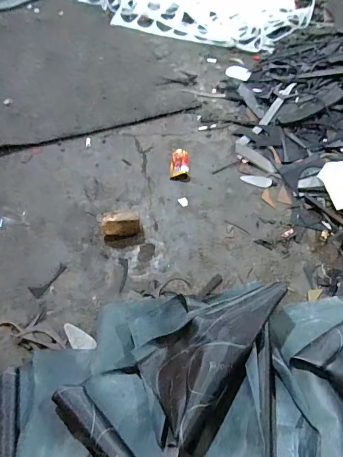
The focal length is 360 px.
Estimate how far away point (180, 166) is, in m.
0.881
